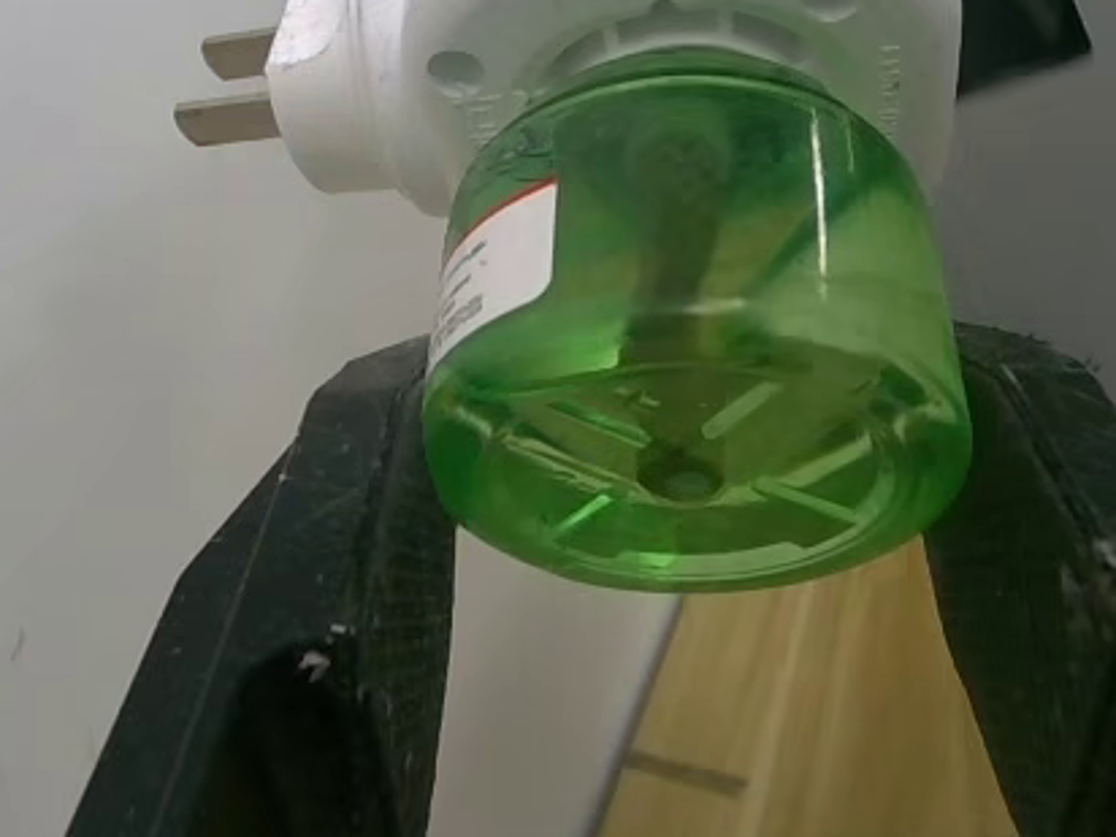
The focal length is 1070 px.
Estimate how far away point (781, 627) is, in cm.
46.1
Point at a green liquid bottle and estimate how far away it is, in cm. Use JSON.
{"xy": [694, 385], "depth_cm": 7.2}
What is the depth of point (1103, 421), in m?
0.074
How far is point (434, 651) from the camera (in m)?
0.080
